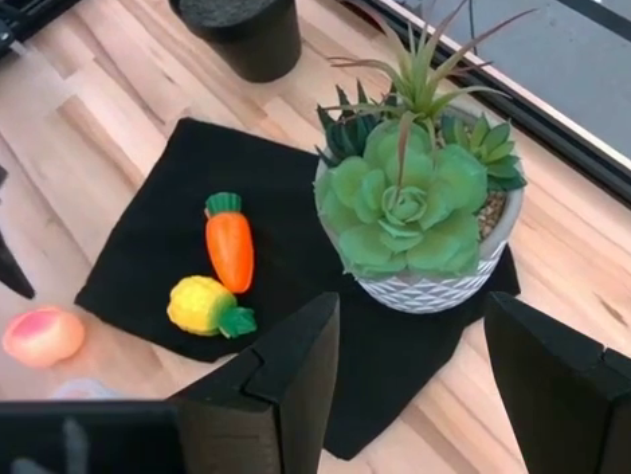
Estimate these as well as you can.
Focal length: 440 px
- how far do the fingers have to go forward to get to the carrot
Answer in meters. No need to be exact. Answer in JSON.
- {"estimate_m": 0.26}
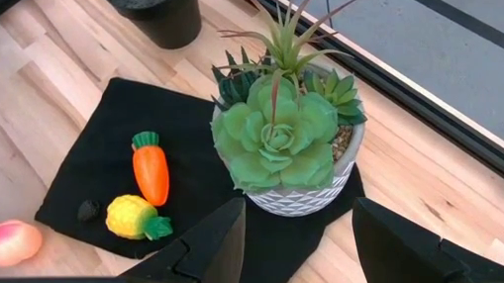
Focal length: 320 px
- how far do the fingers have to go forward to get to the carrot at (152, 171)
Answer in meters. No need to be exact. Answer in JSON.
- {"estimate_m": 0.25}
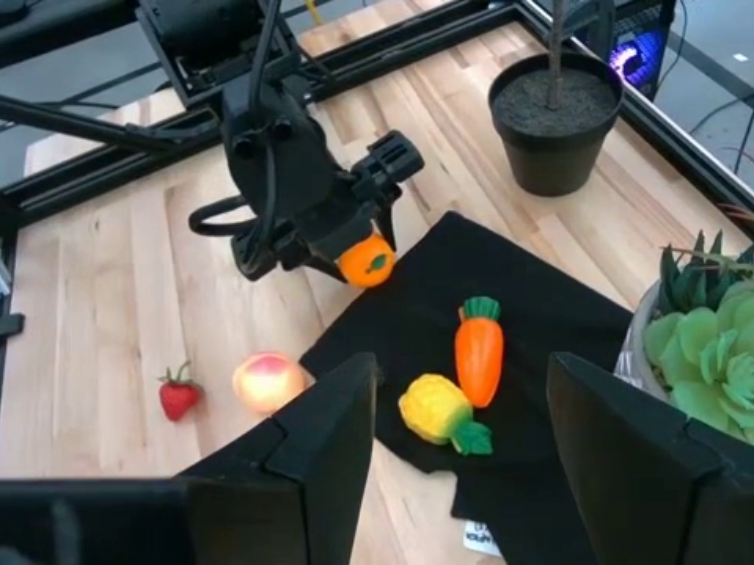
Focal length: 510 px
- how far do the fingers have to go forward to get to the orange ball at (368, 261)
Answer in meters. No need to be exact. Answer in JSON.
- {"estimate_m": 0.33}
